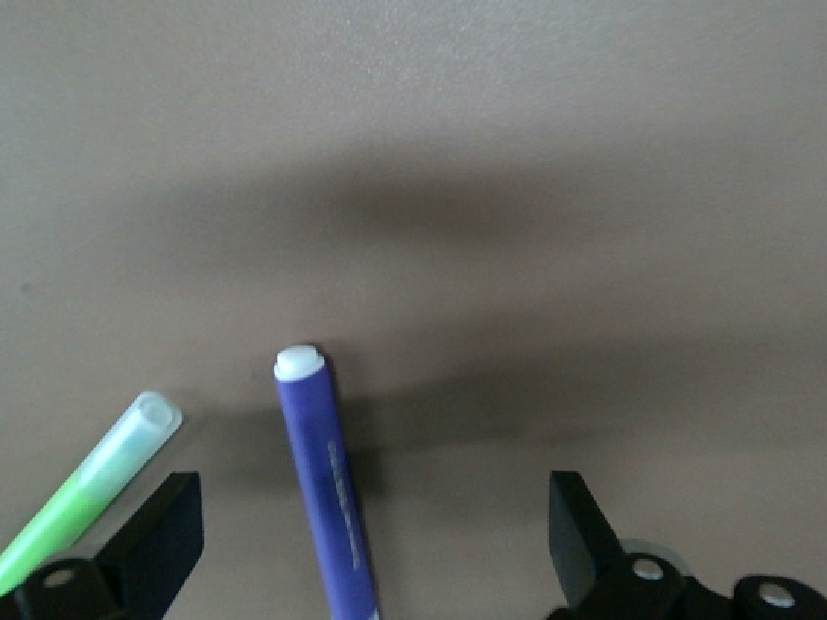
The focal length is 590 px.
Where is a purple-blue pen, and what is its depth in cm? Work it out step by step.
Pixel: (303, 373)
Endpoints: (302, 490), (349, 479)
Apparent span = sqrt((349 - 302)**2 + (490 - 479)**2) = 48 px
Real span ~ 1.5 cm
Distance = focal length * real span / apparent span = 590 * 1.5 / 48 = 18.4 cm
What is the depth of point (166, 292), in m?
0.176
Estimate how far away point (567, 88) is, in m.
0.156
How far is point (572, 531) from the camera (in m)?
0.125
